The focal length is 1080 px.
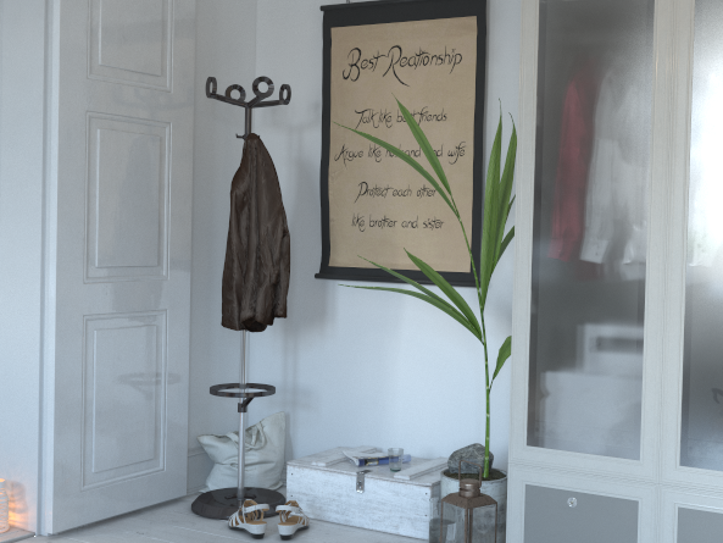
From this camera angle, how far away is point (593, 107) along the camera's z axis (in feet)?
20.1

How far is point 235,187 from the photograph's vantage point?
4.10m

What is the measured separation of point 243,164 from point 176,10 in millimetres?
657

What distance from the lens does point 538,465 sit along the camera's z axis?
3242 mm

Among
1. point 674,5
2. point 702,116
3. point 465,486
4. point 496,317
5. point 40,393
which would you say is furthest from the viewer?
point 702,116

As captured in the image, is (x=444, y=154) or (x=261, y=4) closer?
(x=444, y=154)

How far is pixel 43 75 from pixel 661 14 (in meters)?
2.11

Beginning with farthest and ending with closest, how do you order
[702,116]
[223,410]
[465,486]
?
[702,116] → [223,410] → [465,486]

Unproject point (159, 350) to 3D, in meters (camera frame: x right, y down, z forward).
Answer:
(-0.77, 0.30, 4.24)

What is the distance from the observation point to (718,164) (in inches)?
213

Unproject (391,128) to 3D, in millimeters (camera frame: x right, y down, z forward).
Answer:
(123, -573, 4340)

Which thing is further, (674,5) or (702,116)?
(702,116)

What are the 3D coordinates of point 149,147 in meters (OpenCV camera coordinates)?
(-0.79, -0.47, 4.13)

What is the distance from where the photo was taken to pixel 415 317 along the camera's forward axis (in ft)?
14.2

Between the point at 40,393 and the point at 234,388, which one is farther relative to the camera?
the point at 234,388

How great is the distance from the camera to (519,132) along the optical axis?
3.25 meters

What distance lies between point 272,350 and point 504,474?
1.33 m

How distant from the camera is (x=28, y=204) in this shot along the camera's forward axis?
3884 mm

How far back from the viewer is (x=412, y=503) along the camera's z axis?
387cm

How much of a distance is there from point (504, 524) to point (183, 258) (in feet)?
5.30

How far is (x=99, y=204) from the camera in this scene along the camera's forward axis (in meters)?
3.94

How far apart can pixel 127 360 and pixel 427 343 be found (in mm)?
1147

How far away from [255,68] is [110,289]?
1.29 meters
